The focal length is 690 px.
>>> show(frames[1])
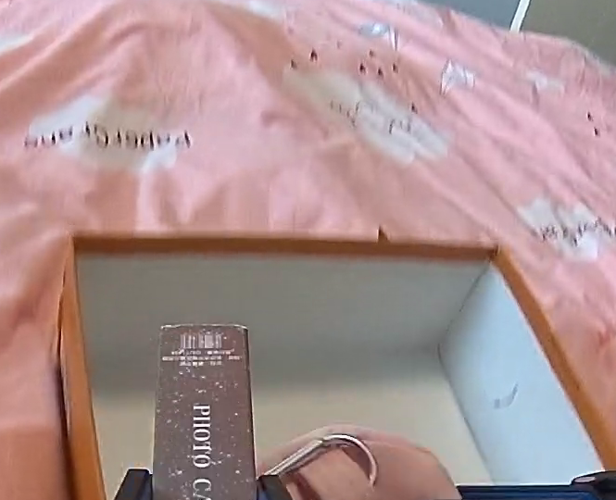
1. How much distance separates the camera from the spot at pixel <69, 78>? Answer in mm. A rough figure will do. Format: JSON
{"estimate_mm": 682}
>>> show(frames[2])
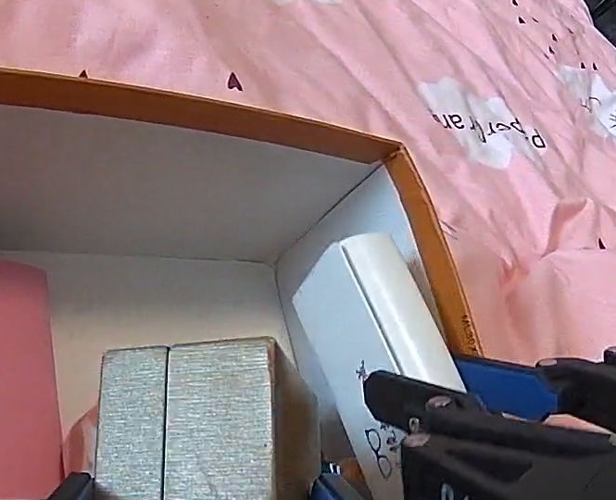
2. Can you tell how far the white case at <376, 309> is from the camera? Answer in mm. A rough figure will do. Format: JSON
{"estimate_mm": 260}
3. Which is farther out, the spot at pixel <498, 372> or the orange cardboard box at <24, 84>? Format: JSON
{"estimate": "spot at pixel <498, 372>"}
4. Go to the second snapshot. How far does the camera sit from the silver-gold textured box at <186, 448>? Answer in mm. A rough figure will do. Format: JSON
{"estimate_mm": 139}
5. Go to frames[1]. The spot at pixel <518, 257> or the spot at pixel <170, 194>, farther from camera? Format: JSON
{"estimate": "spot at pixel <518, 257>"}
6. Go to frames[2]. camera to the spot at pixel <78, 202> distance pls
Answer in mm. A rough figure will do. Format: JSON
{"estimate_mm": 278}
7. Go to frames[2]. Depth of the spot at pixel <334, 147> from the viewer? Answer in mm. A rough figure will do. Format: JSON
{"estimate_mm": 301}
